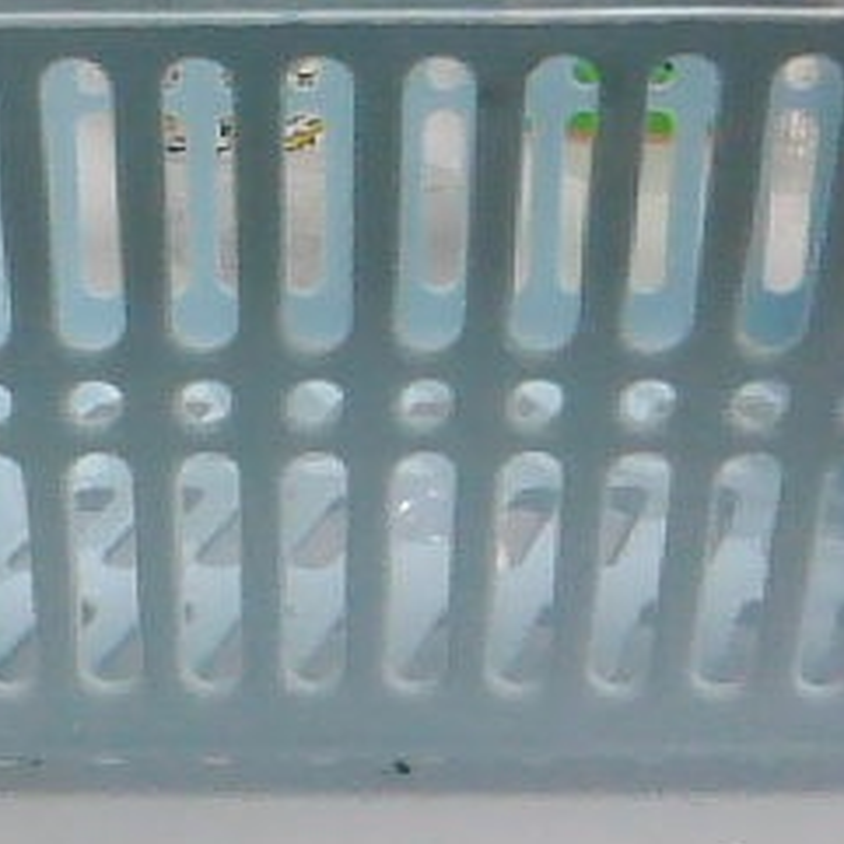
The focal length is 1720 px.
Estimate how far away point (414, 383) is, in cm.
29.3
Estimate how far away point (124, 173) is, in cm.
27.7
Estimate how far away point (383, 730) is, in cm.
32.8
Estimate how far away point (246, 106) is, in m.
0.271
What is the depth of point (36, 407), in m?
0.296
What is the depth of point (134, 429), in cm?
29.8
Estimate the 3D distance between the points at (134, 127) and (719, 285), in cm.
9.9
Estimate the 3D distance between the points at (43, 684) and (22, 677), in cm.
0.4
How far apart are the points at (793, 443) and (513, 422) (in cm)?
4.9
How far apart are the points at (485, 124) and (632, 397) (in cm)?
5.8
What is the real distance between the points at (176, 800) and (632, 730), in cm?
9.0
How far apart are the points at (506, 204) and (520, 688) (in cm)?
10.1
